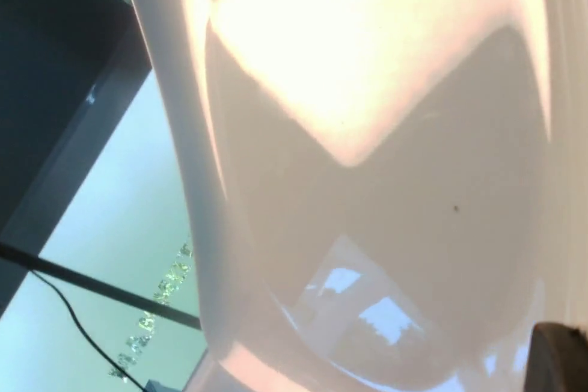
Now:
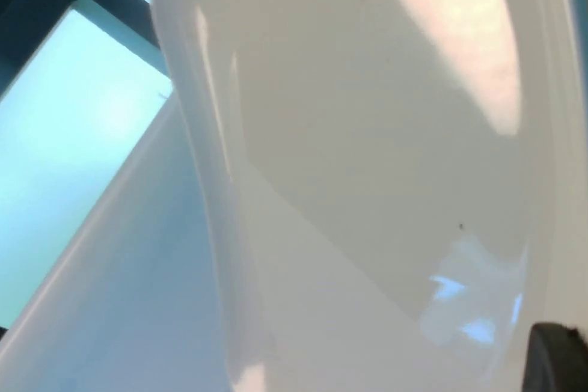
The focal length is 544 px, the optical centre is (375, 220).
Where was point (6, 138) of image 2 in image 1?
[135, 150]
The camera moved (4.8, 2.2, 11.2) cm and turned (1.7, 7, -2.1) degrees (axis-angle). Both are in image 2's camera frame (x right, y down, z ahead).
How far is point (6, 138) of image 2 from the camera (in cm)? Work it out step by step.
Same point in image 1: (135, 150)
Lens distortion: small
With the camera's turn undone = (135, 150) rotated by (-1.7, -7, 2.1) degrees = (54, 152)
Parallax in x = 54 - 6 = 48 px
Pixels from centre = 54 - 375 = -321 px
Depth = (focal length * move right - pixels from centre * move ahead) / parallax = (544 * 4.8 - (-321) * 11.2) / 48 = (2611.2 - (-3595.2)) / 48 = 6206.4 / 48 = 129.3 cm
